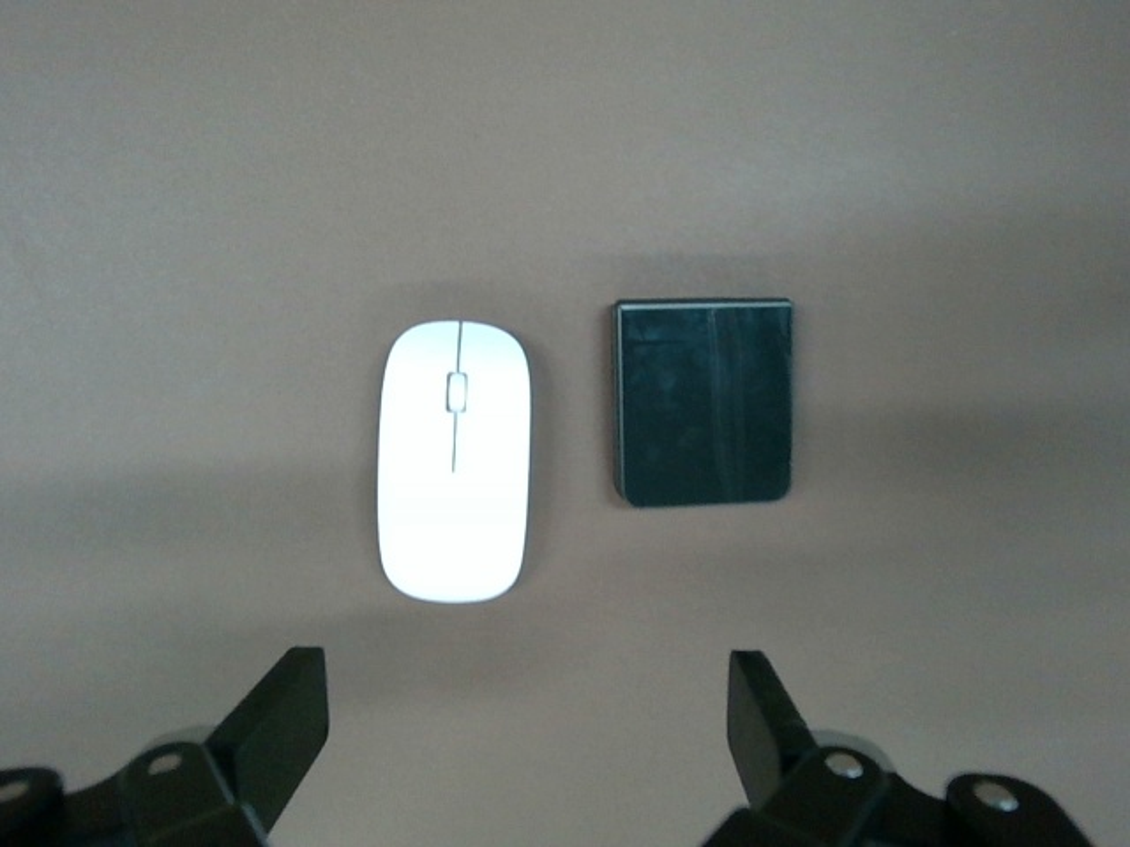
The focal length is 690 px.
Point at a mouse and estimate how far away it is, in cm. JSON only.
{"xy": [452, 431], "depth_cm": 25.6}
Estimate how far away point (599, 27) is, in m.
0.27
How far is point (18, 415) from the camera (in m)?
0.27
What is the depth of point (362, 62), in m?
0.26
